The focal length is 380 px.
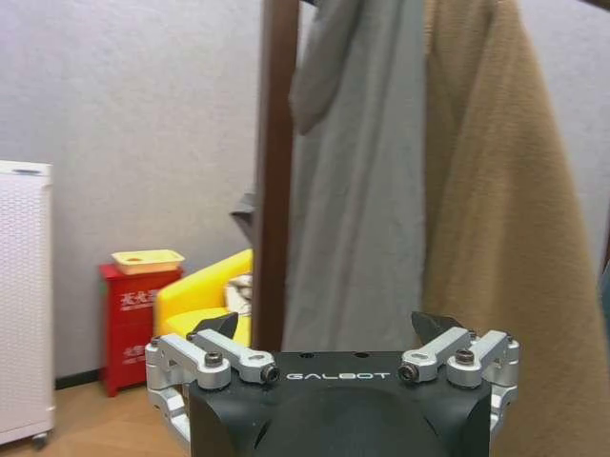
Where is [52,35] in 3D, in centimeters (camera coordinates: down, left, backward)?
(-79.2, 101.4, -148.5)

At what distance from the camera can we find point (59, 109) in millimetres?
1537

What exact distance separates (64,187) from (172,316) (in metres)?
0.718

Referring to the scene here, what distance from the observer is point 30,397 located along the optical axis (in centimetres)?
130.2

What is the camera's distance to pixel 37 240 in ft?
4.089

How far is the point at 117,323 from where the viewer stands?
1598 millimetres

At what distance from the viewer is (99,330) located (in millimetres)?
1712

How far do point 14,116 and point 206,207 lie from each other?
33.97 inches

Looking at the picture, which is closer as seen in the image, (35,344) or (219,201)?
(35,344)

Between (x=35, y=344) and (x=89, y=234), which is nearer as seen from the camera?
(x=35, y=344)

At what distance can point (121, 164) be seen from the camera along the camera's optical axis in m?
1.701

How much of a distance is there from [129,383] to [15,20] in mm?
1525

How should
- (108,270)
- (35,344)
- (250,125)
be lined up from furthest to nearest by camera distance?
1. (250,125)
2. (108,270)
3. (35,344)

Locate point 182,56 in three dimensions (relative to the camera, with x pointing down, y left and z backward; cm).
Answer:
(-85.0, 59.5, -178.5)

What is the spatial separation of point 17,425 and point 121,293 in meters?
0.549

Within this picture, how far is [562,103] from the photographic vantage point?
4.418ft

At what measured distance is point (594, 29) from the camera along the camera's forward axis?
128.9 centimetres

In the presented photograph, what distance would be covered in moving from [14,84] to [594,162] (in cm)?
215.0

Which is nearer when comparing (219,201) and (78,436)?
(78,436)

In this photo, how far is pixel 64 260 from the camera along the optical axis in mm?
1613

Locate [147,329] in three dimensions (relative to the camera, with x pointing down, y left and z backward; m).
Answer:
(0.435, 0.720, -1.688)

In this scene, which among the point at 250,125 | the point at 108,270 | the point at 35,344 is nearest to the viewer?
the point at 35,344

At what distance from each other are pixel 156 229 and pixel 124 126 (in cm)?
49.9
